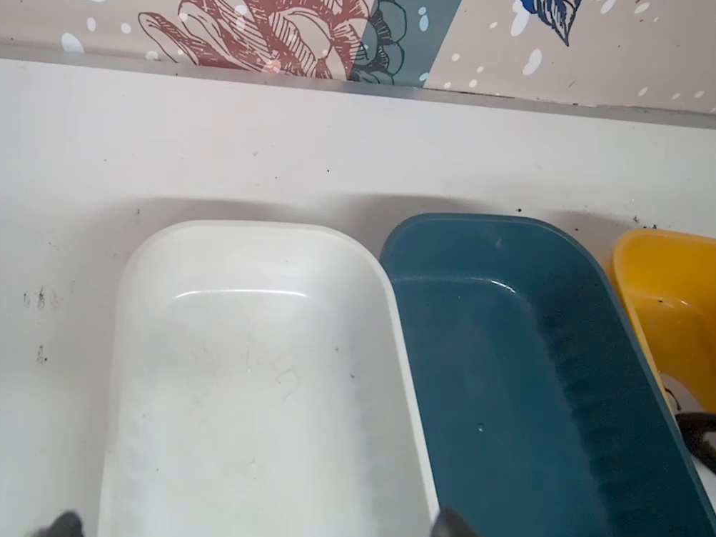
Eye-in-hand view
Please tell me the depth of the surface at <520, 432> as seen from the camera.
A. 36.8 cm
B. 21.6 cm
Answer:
A
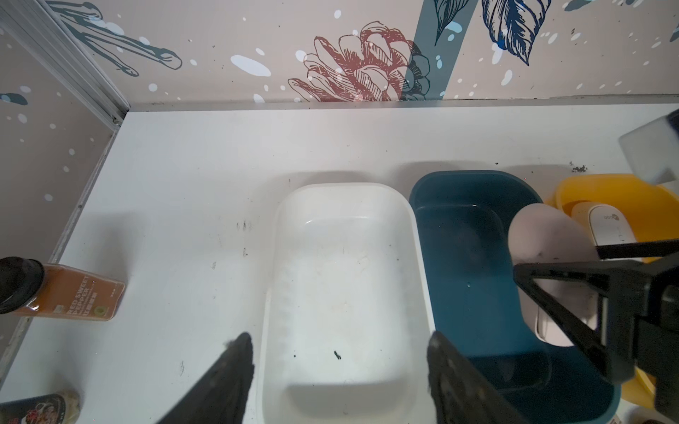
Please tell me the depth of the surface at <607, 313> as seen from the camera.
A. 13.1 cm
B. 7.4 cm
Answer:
A
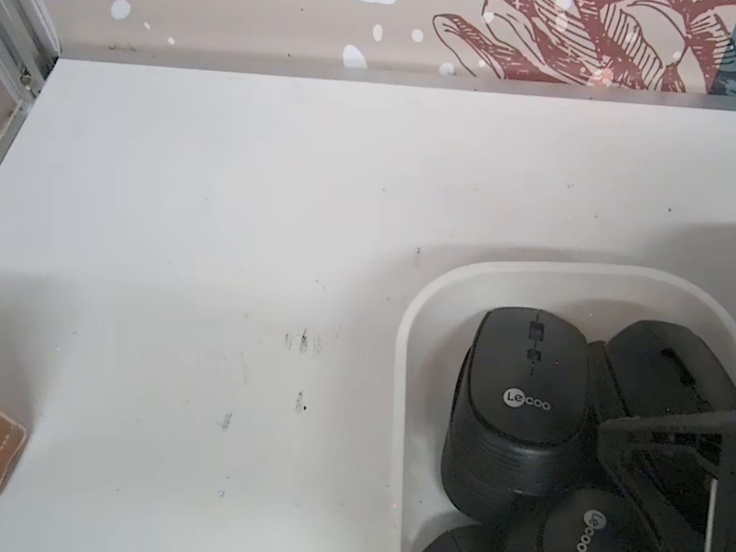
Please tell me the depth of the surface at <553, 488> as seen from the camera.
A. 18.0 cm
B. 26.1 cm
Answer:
B
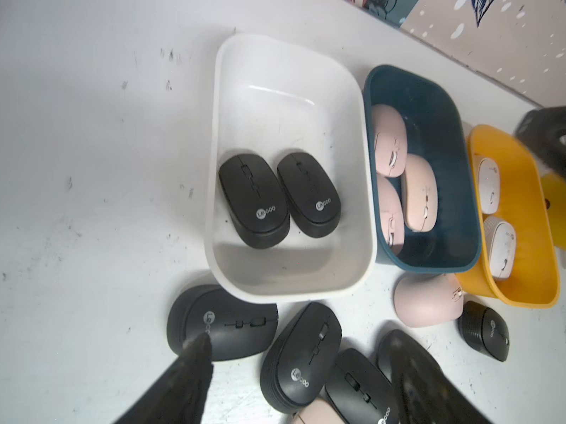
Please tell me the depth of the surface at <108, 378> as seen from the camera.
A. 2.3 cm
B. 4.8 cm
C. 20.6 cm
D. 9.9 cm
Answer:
C
